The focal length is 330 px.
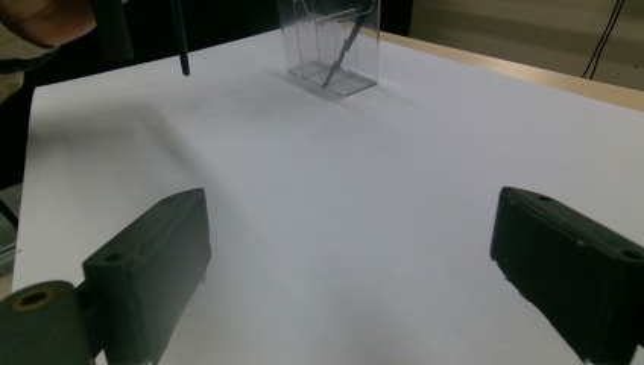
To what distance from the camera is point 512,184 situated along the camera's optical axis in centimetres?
24.0

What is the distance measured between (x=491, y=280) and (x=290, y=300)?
0.111 m

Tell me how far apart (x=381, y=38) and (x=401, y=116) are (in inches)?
12.43

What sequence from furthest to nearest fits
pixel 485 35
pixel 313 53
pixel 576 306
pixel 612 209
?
pixel 485 35
pixel 313 53
pixel 612 209
pixel 576 306

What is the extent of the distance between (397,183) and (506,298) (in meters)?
0.109

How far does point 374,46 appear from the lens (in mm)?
369

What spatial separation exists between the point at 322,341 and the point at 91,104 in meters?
0.445

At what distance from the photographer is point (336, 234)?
0.715 feet

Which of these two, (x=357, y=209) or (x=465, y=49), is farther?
(x=465, y=49)

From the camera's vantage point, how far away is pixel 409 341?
0.159m

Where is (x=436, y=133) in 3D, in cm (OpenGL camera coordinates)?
(10.7, 4.5, -30.5)

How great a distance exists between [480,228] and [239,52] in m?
0.485

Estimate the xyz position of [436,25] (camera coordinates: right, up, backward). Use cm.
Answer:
(51.1, 69.6, -145.7)

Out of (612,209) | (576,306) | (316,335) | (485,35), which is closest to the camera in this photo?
(576,306)

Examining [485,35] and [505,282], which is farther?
[485,35]

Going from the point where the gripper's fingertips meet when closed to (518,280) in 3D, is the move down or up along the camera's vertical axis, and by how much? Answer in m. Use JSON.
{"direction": "down", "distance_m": 0.018}

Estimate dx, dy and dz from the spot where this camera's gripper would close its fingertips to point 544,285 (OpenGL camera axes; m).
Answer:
(0.041, -0.017, 0.039)

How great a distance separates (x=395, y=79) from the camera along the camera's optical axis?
0.406m

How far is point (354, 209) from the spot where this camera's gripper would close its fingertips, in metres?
0.125

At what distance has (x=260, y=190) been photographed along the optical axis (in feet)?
0.857

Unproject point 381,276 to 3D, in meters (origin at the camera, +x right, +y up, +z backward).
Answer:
(0.035, -0.054, -0.190)

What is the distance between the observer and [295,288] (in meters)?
0.189

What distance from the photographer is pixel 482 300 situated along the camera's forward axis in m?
0.172

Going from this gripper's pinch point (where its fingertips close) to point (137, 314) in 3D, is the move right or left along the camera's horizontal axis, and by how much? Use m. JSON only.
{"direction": "left", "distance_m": 0.041}

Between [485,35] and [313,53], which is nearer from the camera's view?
[313,53]

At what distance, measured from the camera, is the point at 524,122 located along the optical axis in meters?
0.306

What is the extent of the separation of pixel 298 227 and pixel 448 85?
265mm
